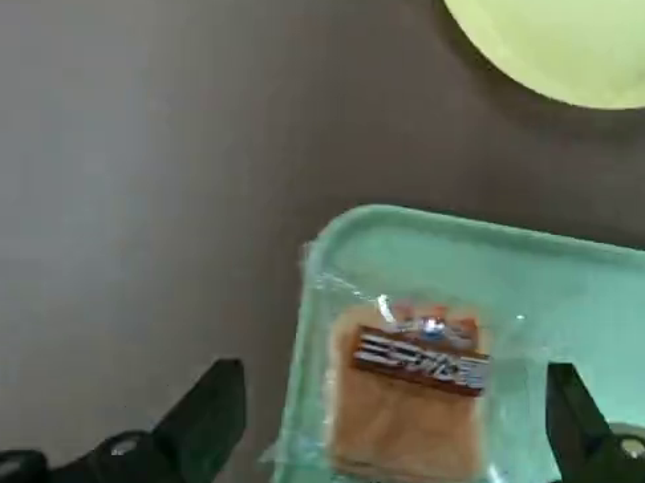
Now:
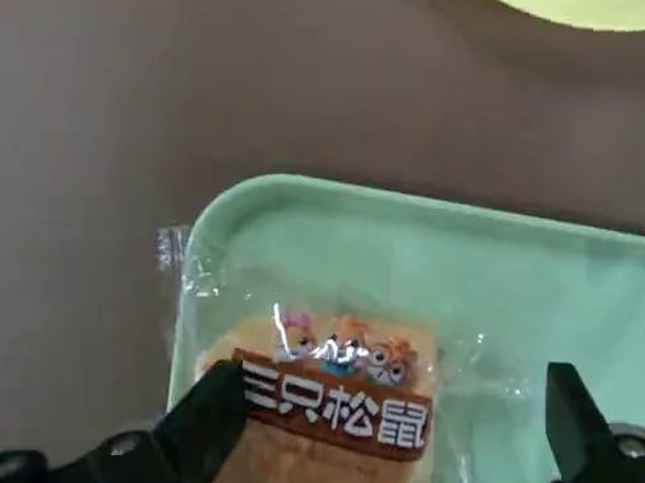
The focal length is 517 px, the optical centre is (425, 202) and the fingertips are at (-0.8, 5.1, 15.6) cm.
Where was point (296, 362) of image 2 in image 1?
[401, 333]
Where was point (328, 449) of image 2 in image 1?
[422, 388]
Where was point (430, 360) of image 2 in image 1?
[489, 332]
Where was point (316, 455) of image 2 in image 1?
[414, 393]
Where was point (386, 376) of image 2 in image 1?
[461, 342]
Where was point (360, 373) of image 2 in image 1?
[444, 340]
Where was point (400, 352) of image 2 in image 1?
[469, 326]
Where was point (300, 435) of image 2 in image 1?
[403, 380]
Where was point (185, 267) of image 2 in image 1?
[309, 270]
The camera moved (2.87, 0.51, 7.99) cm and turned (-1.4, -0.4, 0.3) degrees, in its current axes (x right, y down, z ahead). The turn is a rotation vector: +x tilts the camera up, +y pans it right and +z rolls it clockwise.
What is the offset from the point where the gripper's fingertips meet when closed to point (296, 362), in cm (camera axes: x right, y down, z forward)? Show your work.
In image 1: (401, 333)
Lens distortion: small
With the camera's turn undone = (401, 333) rotated by (1.4, 0.4, -0.3) degrees = (405, 320)
Parallax in x = 405 − 296 = 109 px
Pixels from centre = 405 − 425 = -20 px
Depth = (focal length × move right − pixels from centre × move ahead) / parallax = (517 × 2.87 − (-20) × 7.99) / 109 = (1483.79 − (-159.8)) / 109 = 1643.59 / 109 = 15.1 cm
Right of the camera = (x − centre x) × depth / focal length = (296 − 425) × 15.1 / 517 = -3.8 cm
Down from the camera = (y − centre y) × depth / focal length = (362 − 202) × 15.1 / 517 = 4.7 cm
Offset = (right, down, depth) − fingertips = (-3.8, 4.7, 15.1) − (-0.8, 5.1, 15.6) = (-3.0, -0.4, -0.5) cm
Between the fingers? maybe
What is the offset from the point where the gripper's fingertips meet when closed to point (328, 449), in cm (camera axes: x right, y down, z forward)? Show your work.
In image 1: (422, 388)
Lens distortion: small
With the camera's turn undone = (422, 388) rotated by (1.4, 0.4, -0.3) degrees = (427, 374)
Parallax in x = 427 − 328 = 99 px
Pixels from centre = 427 − 425 = 2 px
Depth = (focal length × move right − pixels from centre × move ahead) / parallax = (517 × 2.87 − 2 × 7.99) / 99 = (1483.79 − 15.98) / 99 = 1467.81 / 99 = 14.8 cm
Right of the camera = (x − centre x) × depth / focal length = (328 − 425) × 14.8 / 517 = -2.8 cm
Down from the camera = (y − centre y) × depth / focal length = (449 − 202) × 14.8 / 517 = 7.1 cm
Offset = (right, down, depth) − fingertips = (-2.8, 7.1, 14.8) − (-0.8, 5.1, 15.6) = (-2.0, 2.0, -0.8) cm
Between the fingers? no
